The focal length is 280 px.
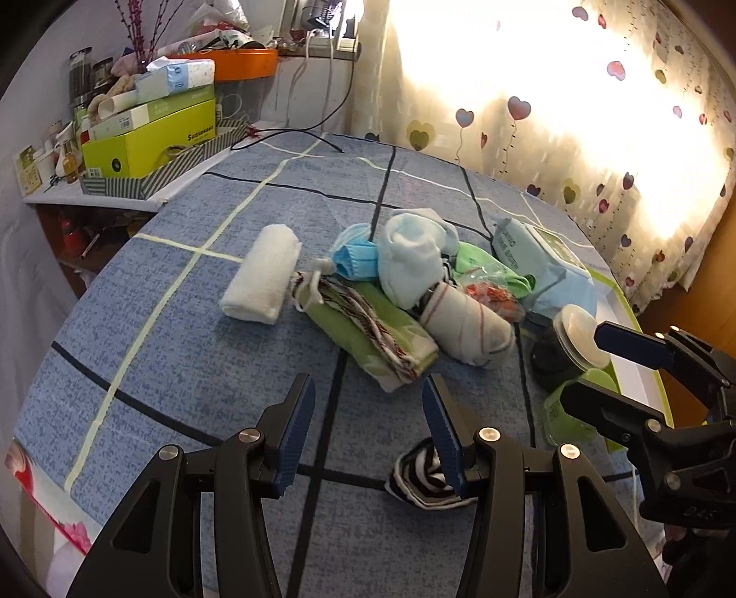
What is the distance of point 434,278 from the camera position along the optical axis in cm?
21.0

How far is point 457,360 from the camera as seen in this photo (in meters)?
0.222

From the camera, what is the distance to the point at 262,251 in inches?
8.97

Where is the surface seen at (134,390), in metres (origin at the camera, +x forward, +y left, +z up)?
(0.146, 0.166, -0.059)

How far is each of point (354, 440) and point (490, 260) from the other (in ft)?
0.812

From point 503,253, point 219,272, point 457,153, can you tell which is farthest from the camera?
point 457,153

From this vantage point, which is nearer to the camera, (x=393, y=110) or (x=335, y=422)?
(x=335, y=422)

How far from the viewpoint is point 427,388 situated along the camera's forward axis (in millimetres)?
113

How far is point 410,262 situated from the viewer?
20.0 centimetres

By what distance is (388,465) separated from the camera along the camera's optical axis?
0.159m

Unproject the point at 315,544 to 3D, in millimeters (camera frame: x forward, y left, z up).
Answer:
(116, 28, -133)

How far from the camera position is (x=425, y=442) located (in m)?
0.160

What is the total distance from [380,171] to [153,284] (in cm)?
38.7

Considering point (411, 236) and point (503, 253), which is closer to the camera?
point (411, 236)

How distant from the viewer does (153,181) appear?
298 millimetres

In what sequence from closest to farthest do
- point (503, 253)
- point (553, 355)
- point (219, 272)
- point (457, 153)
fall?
point (553, 355) → point (219, 272) → point (503, 253) → point (457, 153)

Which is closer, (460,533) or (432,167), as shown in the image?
(460,533)

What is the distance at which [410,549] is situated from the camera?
0.399ft

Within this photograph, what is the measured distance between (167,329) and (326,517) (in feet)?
0.588

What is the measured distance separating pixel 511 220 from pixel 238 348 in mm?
344

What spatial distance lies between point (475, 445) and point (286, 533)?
0.124 metres

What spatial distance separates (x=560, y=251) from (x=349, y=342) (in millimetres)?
253

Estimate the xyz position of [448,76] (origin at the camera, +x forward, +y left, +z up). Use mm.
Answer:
(455, -187, 523)
